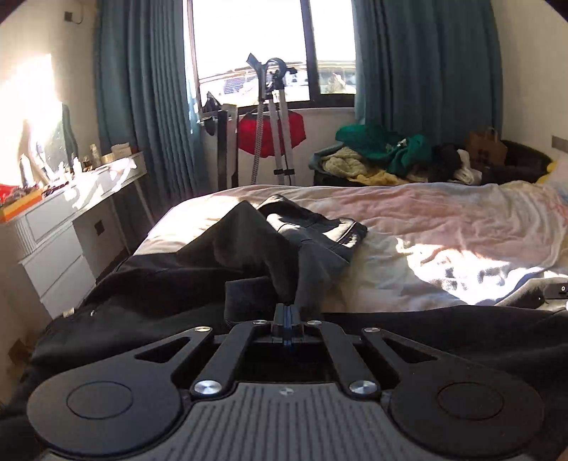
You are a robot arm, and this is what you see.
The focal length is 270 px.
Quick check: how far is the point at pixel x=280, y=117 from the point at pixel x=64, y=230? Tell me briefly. 44.8 in
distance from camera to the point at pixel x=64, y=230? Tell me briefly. About 34.3 in.
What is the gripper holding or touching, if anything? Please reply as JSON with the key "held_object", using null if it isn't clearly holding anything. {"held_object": "dark cloth"}
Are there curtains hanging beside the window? Yes, there are.
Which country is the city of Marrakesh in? Marrakesh is in Morocco.
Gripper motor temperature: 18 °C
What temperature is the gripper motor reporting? The gripper motor is reporting 18 °C.
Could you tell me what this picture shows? A black gripper is in front of a bed with a pale patterned sheet and dark clothing on it, in a bright room with a curtained window and a white desk with drawers.
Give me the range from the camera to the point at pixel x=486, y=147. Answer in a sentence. The camera is 52.7 in from the point at pixel x=486, y=147.
